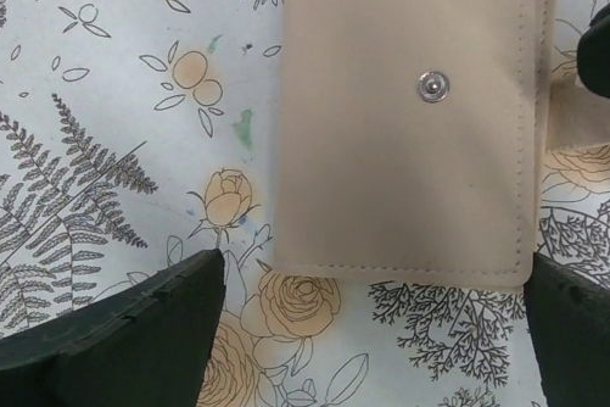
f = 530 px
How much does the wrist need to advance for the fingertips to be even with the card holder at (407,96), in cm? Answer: roughly 3.1 cm
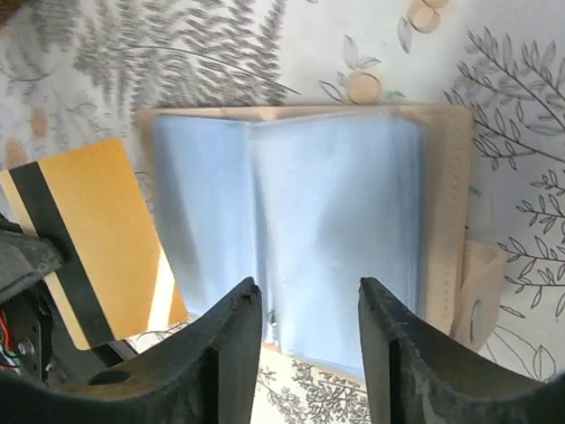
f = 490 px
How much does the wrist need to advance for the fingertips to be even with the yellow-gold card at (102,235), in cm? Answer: roughly 4.8 cm
